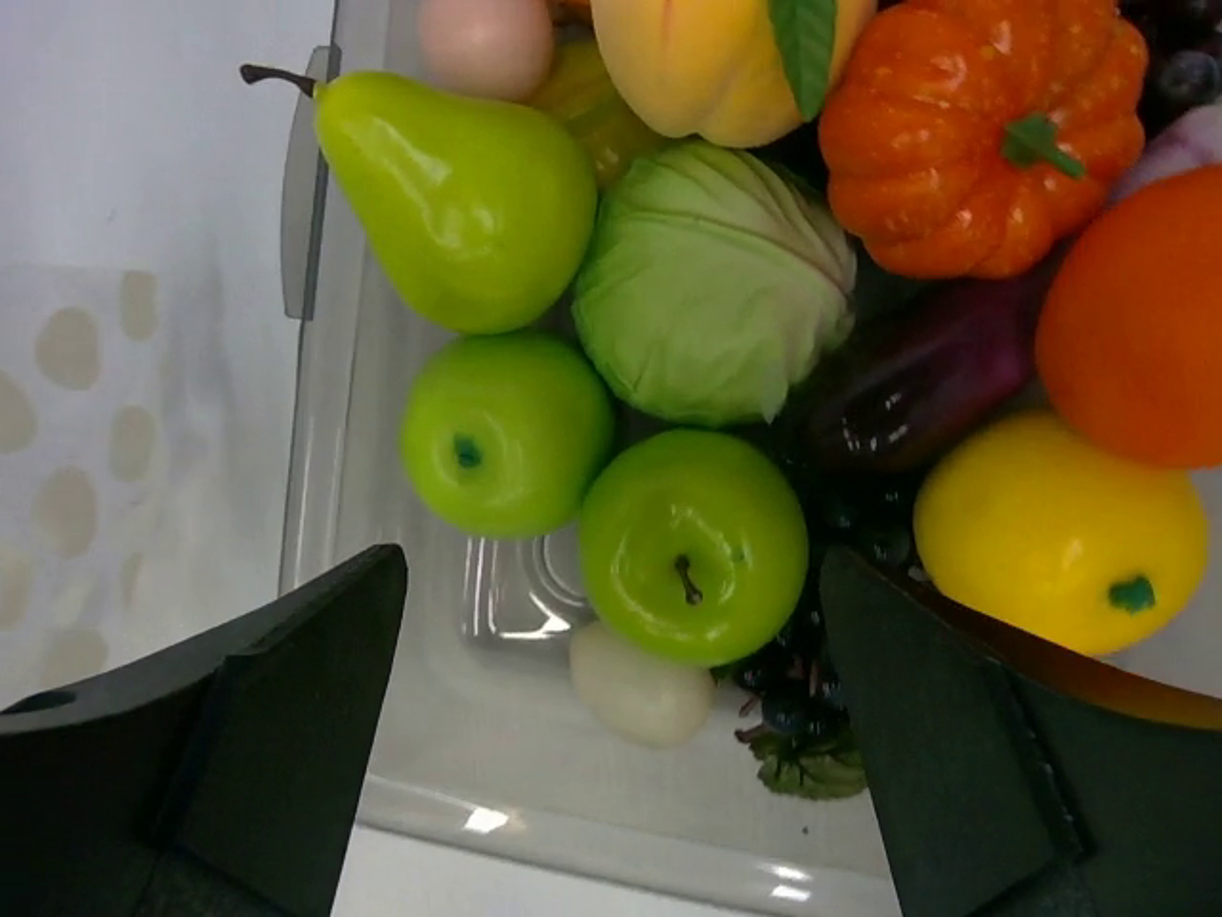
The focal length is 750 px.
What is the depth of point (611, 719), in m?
0.281
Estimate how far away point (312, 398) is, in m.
0.244
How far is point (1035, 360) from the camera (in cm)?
20.7
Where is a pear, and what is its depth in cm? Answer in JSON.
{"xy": [461, 191], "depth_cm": 21.0}
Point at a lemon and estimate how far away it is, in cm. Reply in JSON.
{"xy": [1039, 535], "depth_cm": 21.3}
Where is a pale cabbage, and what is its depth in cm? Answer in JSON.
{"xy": [716, 277], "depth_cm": 22.6}
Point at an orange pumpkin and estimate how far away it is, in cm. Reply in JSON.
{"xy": [974, 125], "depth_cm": 18.2}
